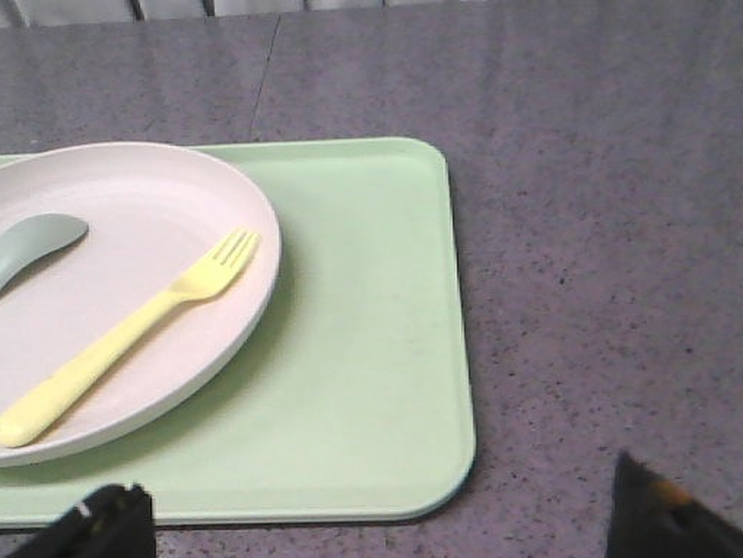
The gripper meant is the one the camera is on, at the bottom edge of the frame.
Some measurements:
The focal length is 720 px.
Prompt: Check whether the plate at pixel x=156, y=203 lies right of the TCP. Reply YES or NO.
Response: NO

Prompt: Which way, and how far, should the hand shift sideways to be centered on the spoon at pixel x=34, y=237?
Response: 18.5 cm to the left

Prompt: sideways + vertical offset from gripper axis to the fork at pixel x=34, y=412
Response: 15.0 cm to the left, 7.5 cm down

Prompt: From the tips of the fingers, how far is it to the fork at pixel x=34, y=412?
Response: 25.3 cm

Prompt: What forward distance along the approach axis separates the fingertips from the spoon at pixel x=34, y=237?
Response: 29.2 cm

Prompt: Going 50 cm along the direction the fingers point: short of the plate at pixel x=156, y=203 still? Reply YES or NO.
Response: NO

